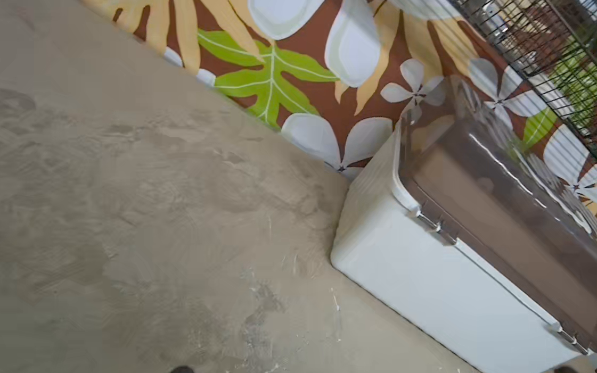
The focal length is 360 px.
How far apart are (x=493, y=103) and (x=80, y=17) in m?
0.530

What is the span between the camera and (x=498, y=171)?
304mm

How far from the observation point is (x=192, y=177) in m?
0.393

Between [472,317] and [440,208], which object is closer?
[440,208]

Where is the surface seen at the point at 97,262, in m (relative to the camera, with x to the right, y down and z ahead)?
(-0.139, 0.051, 0.295)

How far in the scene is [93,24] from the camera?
0.460 meters

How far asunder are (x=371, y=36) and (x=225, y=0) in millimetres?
190

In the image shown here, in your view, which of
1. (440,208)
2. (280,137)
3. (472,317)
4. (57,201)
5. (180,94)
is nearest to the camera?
(57,201)

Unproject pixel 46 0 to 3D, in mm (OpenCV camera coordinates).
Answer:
(-257, -183, 441)

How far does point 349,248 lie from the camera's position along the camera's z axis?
0.394m

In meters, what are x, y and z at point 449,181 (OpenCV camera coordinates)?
(0.145, -0.005, 0.321)

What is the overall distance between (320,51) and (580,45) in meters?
0.340

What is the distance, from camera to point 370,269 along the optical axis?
0.394 m

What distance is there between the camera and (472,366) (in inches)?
17.50

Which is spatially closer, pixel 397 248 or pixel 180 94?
pixel 397 248

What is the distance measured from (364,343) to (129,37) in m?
0.432

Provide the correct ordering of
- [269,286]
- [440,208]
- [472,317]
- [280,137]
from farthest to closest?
[280,137], [472,317], [269,286], [440,208]

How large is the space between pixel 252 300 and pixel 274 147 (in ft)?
0.728

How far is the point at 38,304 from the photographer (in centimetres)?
26.2

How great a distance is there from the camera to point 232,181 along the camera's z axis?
16.63 inches

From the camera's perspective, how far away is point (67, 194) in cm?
31.6

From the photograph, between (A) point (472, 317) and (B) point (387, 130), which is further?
(B) point (387, 130)

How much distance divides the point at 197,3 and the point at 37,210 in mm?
307
